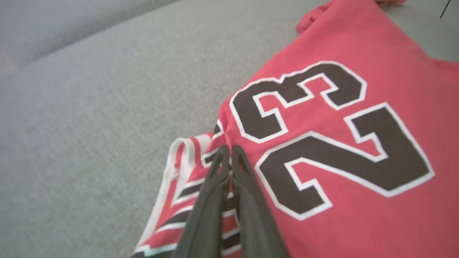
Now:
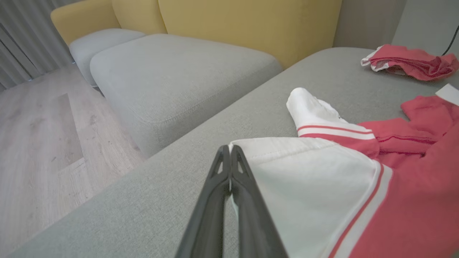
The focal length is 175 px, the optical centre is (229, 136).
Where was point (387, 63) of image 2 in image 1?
out of view
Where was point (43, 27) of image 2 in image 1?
out of view
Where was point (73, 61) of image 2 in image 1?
out of view
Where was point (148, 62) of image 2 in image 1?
out of view
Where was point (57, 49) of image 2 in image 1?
out of view
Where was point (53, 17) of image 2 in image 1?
out of view
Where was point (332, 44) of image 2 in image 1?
out of view
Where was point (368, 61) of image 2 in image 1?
out of view
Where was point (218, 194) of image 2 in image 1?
on the gripper
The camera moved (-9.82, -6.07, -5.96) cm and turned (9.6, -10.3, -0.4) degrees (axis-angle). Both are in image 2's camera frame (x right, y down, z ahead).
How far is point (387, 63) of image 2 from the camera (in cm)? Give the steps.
In image 1: out of view, so can't triangulate
Depth ~ 34.8 cm
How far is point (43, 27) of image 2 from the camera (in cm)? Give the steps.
In image 1: out of view, so can't triangulate
Depth ~ 212.5 cm
